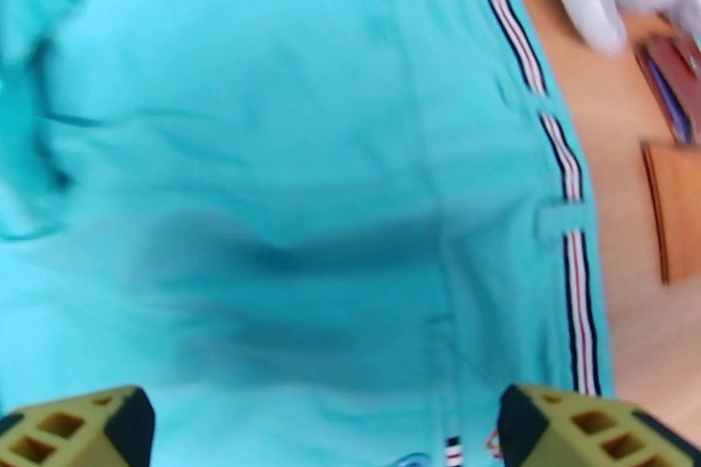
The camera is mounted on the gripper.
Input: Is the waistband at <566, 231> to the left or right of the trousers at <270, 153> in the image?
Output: Right.
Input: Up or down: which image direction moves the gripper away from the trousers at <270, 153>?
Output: Down.
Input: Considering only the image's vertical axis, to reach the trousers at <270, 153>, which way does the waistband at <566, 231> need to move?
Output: Up.
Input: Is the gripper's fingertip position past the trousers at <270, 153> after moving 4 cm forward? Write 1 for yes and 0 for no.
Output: 0
